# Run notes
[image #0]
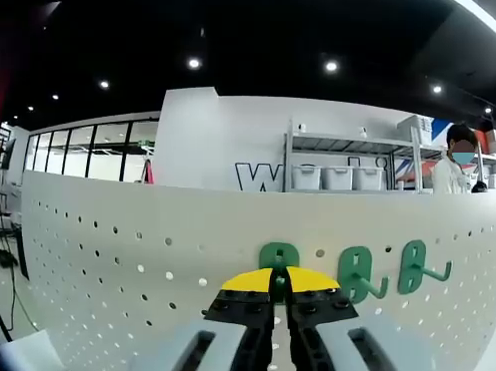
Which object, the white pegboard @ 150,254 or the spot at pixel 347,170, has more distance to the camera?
The spot at pixel 347,170.
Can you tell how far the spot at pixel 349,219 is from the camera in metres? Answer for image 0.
0.13 m.
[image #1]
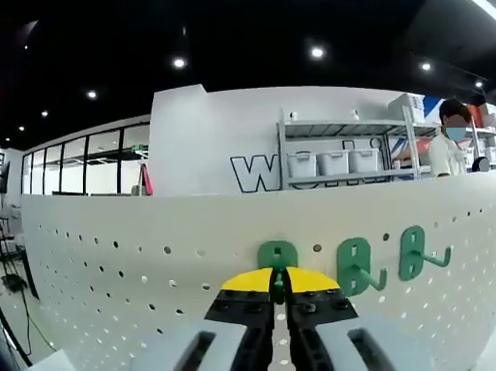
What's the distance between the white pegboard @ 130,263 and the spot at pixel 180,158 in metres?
2.53 m.
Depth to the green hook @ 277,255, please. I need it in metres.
0.13 m.
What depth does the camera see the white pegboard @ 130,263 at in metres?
0.14 m.
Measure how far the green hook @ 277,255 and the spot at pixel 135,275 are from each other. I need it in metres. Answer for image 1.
0.11 m.
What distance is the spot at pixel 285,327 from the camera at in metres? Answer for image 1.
0.13 m.
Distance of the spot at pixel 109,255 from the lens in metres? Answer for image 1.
0.15 m.
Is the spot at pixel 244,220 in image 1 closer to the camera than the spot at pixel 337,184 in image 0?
Yes.
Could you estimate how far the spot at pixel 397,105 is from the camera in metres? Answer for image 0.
2.46 m.
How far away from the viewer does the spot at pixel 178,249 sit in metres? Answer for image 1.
0.14 m.
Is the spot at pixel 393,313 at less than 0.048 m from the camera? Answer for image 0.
No.
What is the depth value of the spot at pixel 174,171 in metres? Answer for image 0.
2.54 m.
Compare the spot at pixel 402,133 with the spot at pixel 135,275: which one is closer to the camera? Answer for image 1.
The spot at pixel 135,275.
